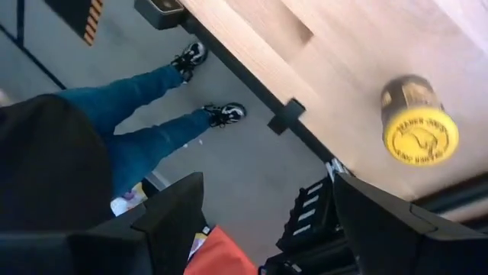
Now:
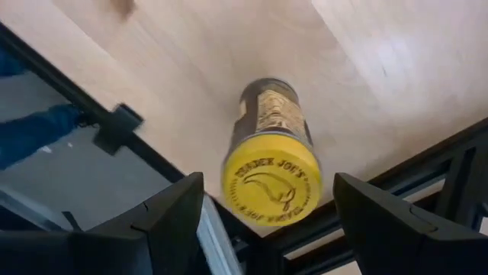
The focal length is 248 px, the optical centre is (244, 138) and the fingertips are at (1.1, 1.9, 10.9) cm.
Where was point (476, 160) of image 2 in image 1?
out of view
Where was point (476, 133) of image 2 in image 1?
out of view
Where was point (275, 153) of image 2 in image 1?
[424, 115]
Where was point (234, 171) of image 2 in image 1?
[395, 128]
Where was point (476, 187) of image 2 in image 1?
out of view
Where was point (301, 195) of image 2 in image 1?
[442, 144]
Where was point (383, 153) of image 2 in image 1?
out of view
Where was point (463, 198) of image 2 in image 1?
out of view
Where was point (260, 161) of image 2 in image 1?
[414, 121]
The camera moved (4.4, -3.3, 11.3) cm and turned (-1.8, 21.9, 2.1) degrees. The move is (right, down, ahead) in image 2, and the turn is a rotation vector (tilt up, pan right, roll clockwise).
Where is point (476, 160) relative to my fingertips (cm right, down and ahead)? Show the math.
Same point in image 1: out of view, so can't triangulate
Depth by eye ~ 18.9 cm
Right of the camera ~ 17.9 cm
Down from the camera ~ 1.7 cm
Offset = (right, down, depth) - fingertips = (17.9, 1.7, 18.9) - (1.1, 1.9, 10.9) = (16.8, -0.2, 8.0) cm
Between the fingers? no
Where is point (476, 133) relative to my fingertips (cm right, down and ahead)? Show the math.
Same point in image 1: out of view, so can't triangulate
Depth by eye ~ 20.1 cm
Right of the camera ~ 19.0 cm
Down from the camera ~ -0.4 cm
Offset = (right, down, depth) - fingertips = (19.0, -0.4, 20.1) - (1.1, 1.9, 10.9) = (17.9, -2.3, 9.2) cm
Between the fingers? no
